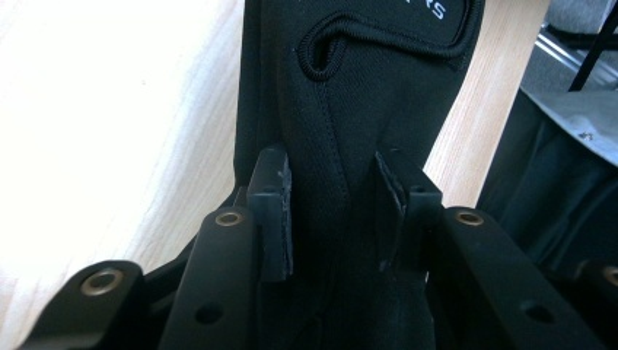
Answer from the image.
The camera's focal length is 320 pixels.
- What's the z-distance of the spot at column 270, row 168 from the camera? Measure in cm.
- approx. 9.1cm
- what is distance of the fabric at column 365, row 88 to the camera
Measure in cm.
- approx. 9.7cm
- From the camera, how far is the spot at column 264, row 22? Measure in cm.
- approx. 9.9cm
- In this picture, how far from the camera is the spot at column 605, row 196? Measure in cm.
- approx. 24.5cm
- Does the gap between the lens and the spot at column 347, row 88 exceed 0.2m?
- nope
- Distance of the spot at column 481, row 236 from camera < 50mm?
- nope
